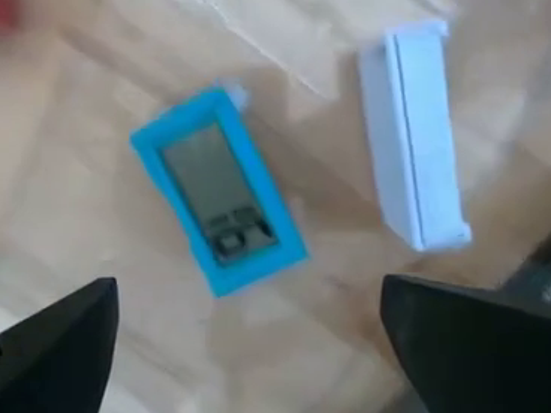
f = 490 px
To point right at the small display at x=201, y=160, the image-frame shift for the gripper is up.
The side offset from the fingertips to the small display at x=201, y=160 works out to 1.4 cm left.
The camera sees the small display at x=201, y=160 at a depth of 16.1 cm.
